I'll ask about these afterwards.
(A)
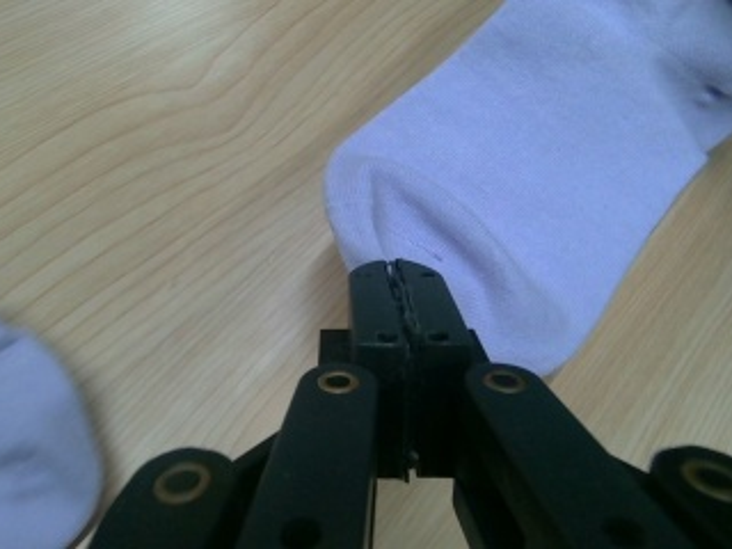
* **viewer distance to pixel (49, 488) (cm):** 11.8
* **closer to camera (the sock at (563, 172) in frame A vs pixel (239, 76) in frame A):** sock at (563, 172) in frame A
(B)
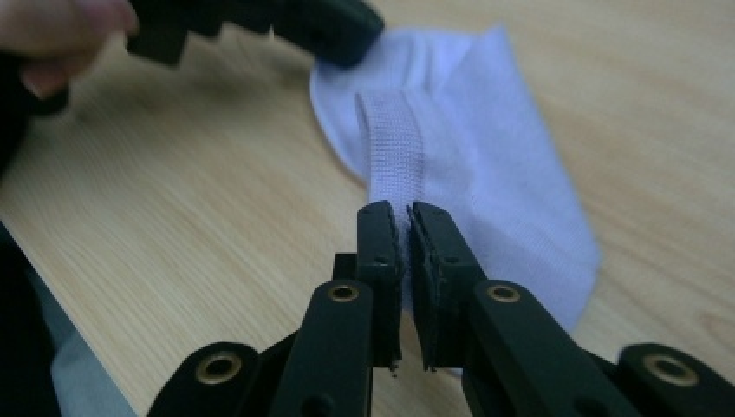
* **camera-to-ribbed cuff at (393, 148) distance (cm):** 10.8
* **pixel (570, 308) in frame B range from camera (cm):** 9.4
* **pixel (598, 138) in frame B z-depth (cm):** 13.7
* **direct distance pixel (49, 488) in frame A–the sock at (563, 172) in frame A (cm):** 16.5
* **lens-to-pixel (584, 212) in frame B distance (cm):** 12.6
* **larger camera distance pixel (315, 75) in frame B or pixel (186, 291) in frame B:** pixel (315, 75) in frame B
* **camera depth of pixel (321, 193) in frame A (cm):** 17.3
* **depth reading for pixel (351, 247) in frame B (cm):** 13.1
